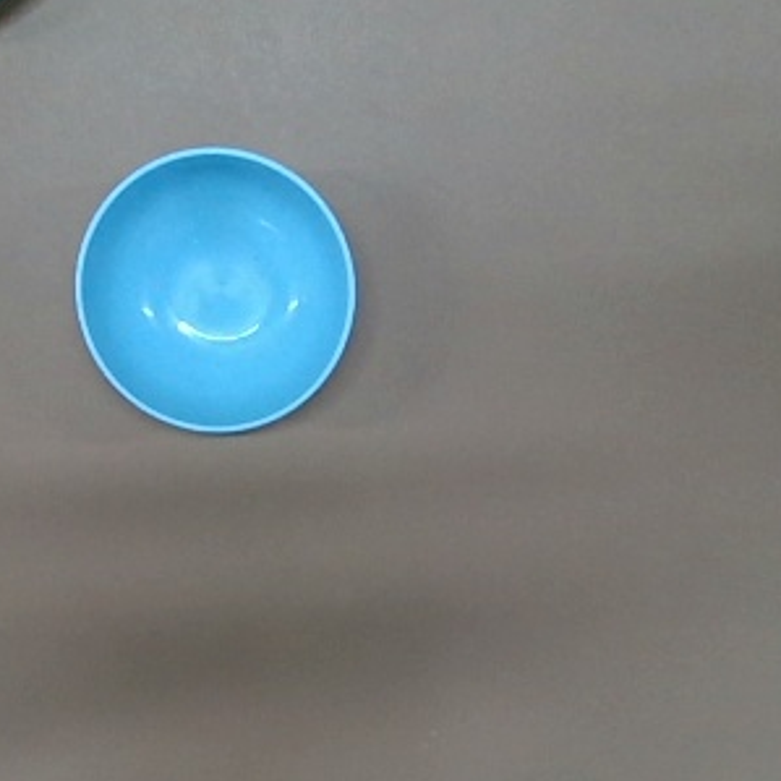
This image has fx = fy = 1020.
the blue bowl width (real) = 13.6 centimetres
